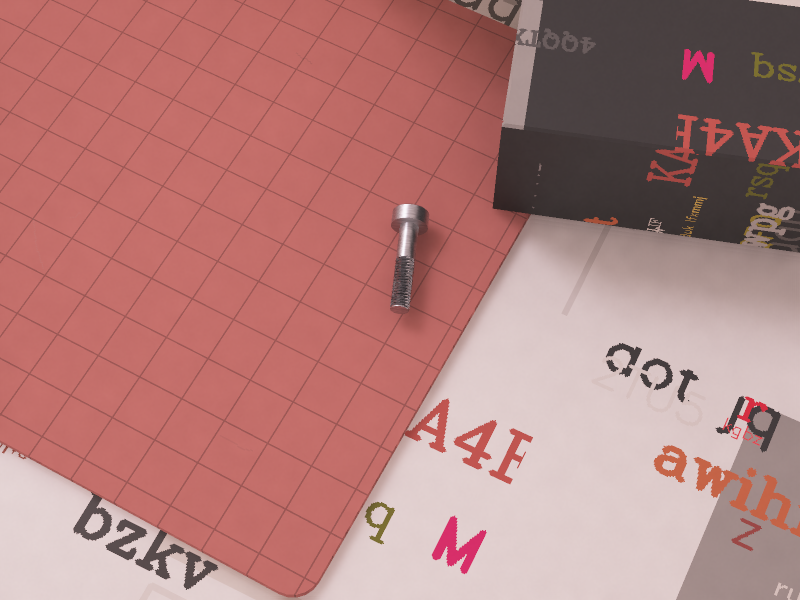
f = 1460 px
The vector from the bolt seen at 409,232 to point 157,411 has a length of 9.2 cm.
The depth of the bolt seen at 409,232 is 44.3 cm.
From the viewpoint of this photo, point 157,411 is 42.6 cm away.
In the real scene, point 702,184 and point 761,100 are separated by 2.9 cm, point to point.
